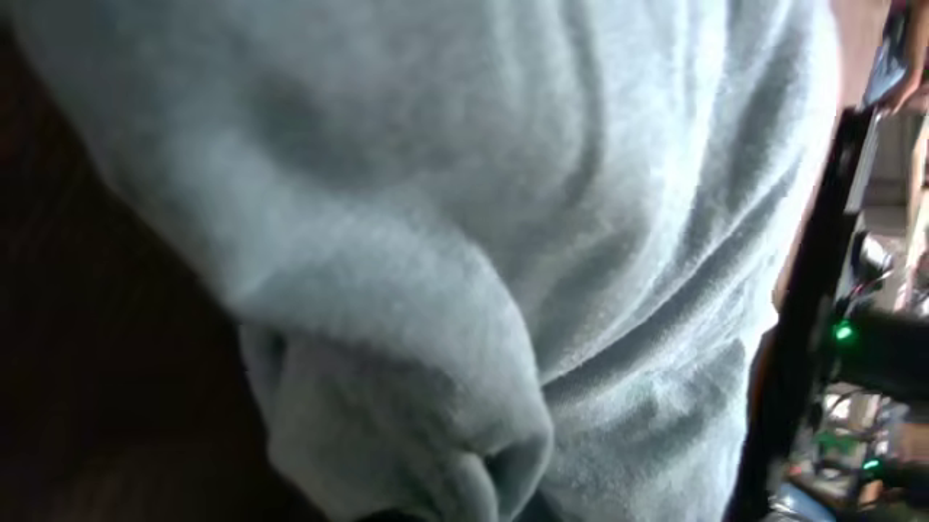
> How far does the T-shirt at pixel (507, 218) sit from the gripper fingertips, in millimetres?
43 millimetres.
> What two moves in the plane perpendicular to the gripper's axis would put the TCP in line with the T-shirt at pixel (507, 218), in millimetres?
Right 9 millimetres, then up 39 millimetres.
